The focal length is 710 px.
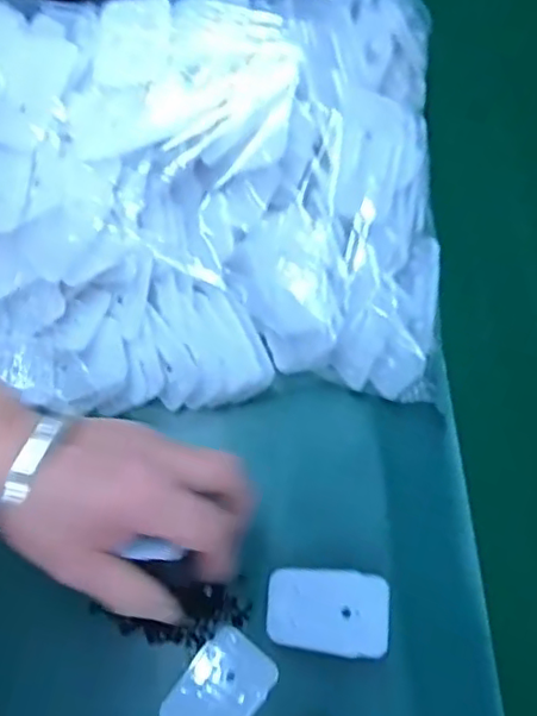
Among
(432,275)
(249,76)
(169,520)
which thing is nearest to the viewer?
(169,520)

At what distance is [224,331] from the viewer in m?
0.45

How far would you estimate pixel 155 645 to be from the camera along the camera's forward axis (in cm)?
42.4

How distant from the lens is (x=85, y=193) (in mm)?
420

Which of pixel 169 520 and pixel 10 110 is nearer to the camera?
pixel 169 520

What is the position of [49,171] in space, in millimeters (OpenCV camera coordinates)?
(-132, -112, 424)

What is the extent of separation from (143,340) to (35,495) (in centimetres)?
16.8

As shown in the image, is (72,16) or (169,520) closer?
(169,520)

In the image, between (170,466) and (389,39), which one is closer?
(170,466)

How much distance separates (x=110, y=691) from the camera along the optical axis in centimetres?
41.6

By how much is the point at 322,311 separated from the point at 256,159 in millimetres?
93

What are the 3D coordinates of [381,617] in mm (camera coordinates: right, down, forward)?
(63, 146, 394)

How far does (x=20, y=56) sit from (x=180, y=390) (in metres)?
0.23

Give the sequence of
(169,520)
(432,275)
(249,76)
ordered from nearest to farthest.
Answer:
(169,520) < (249,76) < (432,275)

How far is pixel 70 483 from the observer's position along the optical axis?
0.977 ft

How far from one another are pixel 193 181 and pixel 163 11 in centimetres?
9.9

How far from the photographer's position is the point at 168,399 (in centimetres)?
45.4

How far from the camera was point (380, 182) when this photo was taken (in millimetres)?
423

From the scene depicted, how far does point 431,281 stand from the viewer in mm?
448

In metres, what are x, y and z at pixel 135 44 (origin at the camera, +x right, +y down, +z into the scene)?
(-0.080, -0.186, 0.429)

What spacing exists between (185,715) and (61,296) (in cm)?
26.6

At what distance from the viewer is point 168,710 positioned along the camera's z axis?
0.41 metres

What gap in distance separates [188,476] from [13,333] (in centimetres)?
18.7
